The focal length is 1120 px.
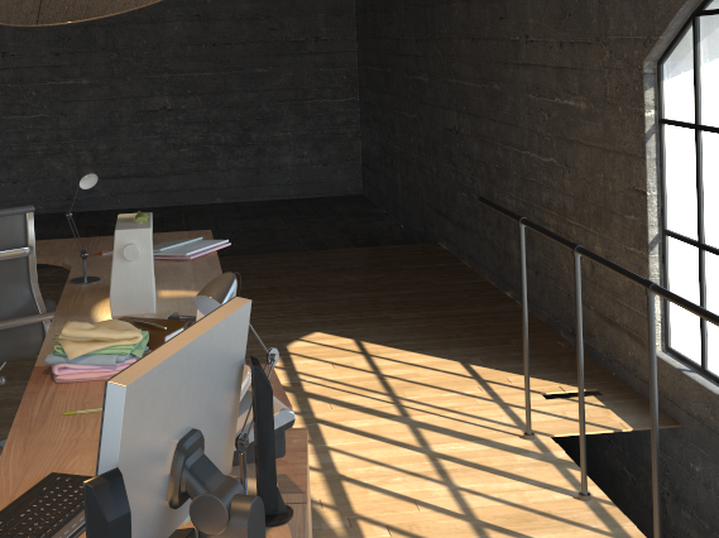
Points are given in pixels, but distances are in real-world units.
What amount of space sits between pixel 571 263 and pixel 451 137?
7.15 feet

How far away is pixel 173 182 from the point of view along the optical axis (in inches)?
420

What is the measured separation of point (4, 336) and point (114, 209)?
23.0ft

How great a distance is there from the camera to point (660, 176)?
15.0 ft

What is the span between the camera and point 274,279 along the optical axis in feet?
23.4

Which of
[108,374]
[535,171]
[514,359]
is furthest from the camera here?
[535,171]

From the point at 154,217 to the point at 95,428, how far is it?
25.5ft

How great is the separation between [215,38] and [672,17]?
271 inches

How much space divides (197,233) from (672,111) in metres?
23.7

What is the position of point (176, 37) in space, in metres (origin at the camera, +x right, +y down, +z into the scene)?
(-1.74, -2.20, 10.39)

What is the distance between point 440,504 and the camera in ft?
12.7

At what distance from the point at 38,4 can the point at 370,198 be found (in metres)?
8.83

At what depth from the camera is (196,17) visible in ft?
34.1

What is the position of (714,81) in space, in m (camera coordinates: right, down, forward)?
(7.84, -4.17, 25.15)

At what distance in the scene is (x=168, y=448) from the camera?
168 centimetres

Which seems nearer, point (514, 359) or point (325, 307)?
point (514, 359)

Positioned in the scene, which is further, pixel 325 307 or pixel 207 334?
pixel 325 307

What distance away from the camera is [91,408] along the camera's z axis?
2.58 m

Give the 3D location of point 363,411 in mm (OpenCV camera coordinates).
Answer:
(10, 572, 4743)

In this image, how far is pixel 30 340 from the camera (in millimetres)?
3828

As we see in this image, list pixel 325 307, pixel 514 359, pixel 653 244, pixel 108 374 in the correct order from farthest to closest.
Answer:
pixel 325 307
pixel 514 359
pixel 653 244
pixel 108 374

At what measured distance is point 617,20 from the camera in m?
4.67

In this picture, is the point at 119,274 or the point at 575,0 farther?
the point at 575,0
